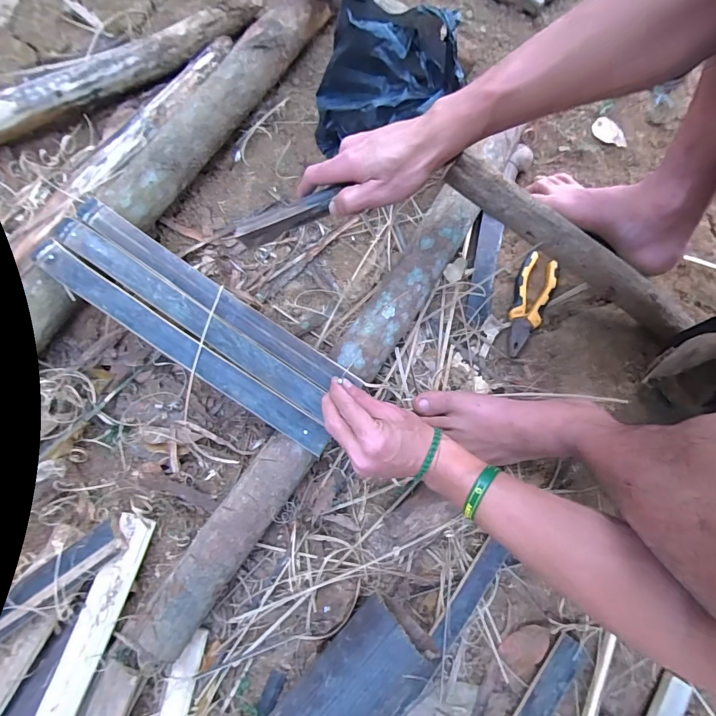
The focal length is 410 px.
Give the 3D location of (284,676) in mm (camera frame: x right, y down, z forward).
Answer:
(-81, 351, 447)

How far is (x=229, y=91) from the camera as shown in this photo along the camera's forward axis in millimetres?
557

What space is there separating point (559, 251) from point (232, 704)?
63.0 centimetres

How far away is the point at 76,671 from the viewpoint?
1.397ft

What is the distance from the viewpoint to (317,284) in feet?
1.826

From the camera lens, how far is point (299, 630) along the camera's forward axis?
45.8cm

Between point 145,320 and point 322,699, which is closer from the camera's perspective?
point 322,699

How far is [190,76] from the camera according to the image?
588 millimetres

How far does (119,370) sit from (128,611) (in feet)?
0.907

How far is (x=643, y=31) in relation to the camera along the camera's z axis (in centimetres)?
29.3

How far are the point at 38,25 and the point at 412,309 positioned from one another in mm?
778

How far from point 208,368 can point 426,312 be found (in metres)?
0.288

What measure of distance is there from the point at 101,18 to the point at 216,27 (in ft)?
0.726

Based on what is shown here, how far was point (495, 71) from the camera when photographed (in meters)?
0.342

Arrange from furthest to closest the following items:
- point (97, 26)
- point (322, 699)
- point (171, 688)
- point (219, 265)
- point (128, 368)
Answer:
1. point (97, 26)
2. point (219, 265)
3. point (128, 368)
4. point (171, 688)
5. point (322, 699)

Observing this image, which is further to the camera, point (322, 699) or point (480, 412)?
point (480, 412)

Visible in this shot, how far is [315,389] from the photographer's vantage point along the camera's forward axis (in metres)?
0.452

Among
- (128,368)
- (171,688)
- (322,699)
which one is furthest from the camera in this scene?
(128,368)

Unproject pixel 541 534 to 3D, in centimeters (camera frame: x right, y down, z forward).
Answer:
(15.1, 14.5, 33.3)

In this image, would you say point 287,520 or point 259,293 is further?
point 259,293

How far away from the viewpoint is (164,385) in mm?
512

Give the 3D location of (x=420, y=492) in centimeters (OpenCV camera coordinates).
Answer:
(7.3, 15.7, 47.1)

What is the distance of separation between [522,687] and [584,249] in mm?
509
